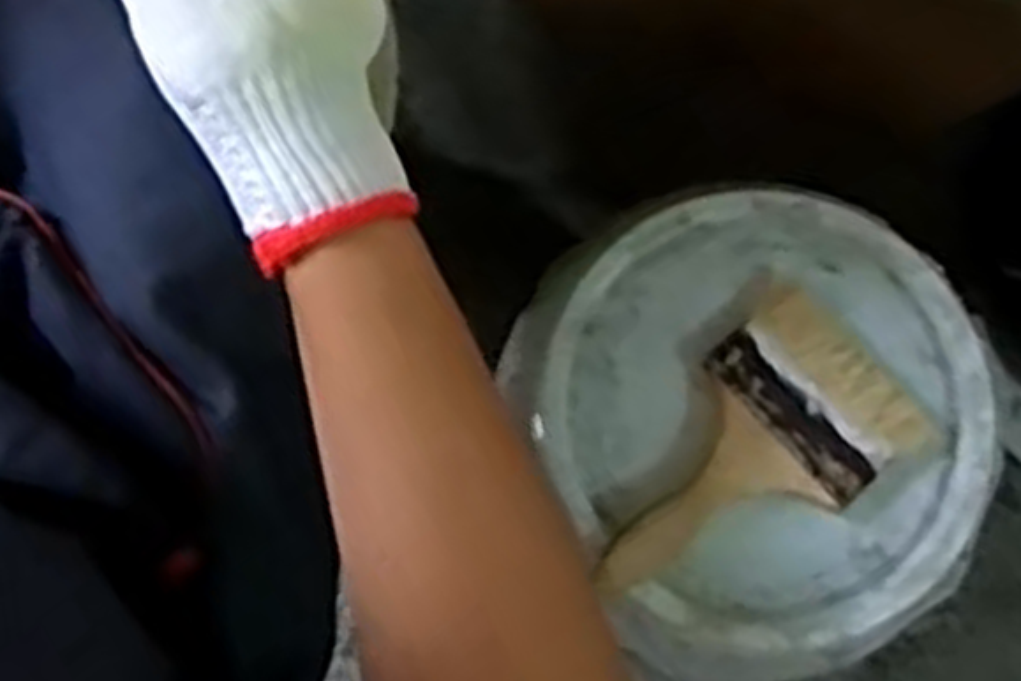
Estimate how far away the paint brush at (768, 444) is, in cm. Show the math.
Edge pixels: (609, 597), (868, 350)
True size across the line of sight ≈ 19.2 cm
Size in pixels = √((868 − 609)² + (597 − 350)²) = 358 px
Focal length ≈ 1410 px
Depth = focal length × true size ÷ size in pixels = 1410 × 19.2 ÷ 358 = 75.6 cm
